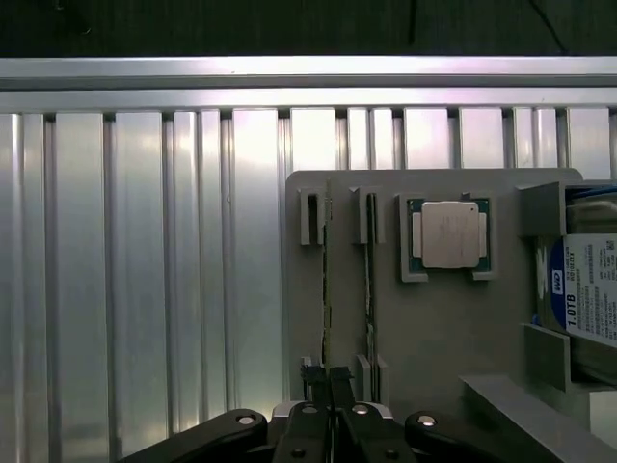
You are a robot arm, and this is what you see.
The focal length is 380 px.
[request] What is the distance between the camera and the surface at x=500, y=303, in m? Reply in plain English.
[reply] It's 0.259 m away.
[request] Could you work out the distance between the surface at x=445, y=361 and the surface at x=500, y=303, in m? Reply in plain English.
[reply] Approximately 0.055 m.
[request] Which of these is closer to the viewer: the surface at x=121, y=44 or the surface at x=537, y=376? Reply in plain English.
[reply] Looks like the surface at x=537, y=376.
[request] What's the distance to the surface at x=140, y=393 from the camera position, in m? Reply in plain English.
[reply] Around 0.254 m.
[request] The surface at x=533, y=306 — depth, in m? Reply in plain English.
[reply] Close to 0.260 m.
